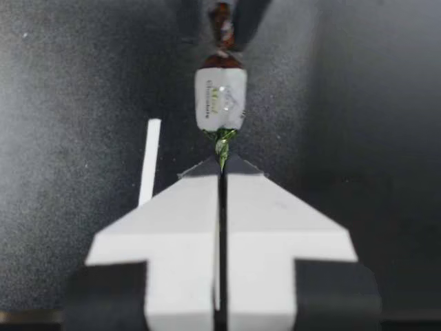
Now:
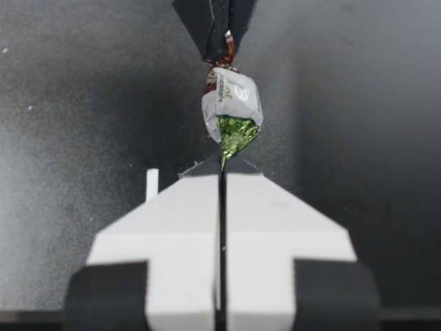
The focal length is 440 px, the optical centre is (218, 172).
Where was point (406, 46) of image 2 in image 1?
out of view
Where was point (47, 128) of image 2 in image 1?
[44, 61]
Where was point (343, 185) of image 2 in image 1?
[347, 157]
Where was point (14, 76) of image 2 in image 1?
out of view
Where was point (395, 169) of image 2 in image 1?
[402, 145]
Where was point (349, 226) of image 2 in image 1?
[347, 199]
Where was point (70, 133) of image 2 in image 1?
[68, 69]
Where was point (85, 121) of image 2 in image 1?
[85, 57]
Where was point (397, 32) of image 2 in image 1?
out of view
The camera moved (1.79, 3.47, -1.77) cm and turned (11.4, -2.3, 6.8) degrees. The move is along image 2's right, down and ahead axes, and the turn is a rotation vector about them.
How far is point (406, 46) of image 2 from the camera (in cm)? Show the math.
Same point in image 1: out of view, so can't triangulate
Depth ≈ 43.2 cm
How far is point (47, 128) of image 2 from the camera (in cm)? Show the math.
Same point in image 1: (44, 61)
Lens distortion: small
Without the rotation = (44, 61) rotated by (-11.4, 2.3, -6.8) degrees = (62, 171)
Parallax in y = 171 − 128 = 43 px
Pixels from centre = 171 − 172 = -1 px
Depth = (focal length × move down − pixels from centre × move ahead) / parallax = (440 × 3.47 − (-1) × (-1.77)) / 43 = (1526.8 − 1.77) / 43 = 1525.03 / 43 = 35.5 cm
